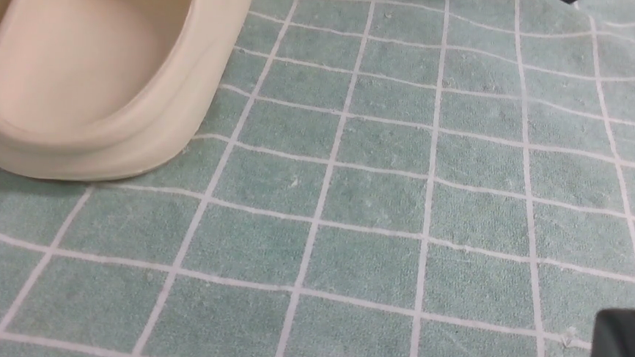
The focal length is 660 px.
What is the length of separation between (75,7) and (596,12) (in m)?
0.34

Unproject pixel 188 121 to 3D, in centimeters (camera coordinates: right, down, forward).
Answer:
(-6.1, -2.7, 32.5)

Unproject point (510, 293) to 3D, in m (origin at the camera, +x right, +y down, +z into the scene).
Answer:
(0.082, 0.049, 0.274)

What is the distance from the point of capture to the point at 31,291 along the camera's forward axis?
0.863 feet

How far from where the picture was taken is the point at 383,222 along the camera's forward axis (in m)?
0.30

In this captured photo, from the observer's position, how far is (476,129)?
356mm

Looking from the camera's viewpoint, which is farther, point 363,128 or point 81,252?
point 363,128

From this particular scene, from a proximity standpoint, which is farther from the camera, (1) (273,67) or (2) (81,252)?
(1) (273,67)

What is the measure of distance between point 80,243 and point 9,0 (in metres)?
0.16

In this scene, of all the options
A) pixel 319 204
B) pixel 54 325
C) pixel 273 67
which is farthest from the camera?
pixel 273 67

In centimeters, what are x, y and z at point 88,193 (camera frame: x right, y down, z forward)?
(-9.9, 0.7, 30.2)

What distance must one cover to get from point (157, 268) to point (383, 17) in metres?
0.24

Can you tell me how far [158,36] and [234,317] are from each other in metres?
0.17

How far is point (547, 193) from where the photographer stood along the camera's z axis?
322mm

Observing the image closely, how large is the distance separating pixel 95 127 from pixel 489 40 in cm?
25.2

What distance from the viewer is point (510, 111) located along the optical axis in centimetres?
37.1

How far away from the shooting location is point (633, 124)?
37.0cm

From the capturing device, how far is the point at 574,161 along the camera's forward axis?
34.3 centimetres

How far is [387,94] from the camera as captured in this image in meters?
0.38

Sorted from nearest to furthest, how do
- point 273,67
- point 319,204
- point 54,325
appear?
point 54,325
point 319,204
point 273,67

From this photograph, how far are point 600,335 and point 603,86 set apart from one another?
1.103 ft

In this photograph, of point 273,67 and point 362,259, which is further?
point 273,67

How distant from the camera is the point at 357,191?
0.32 metres
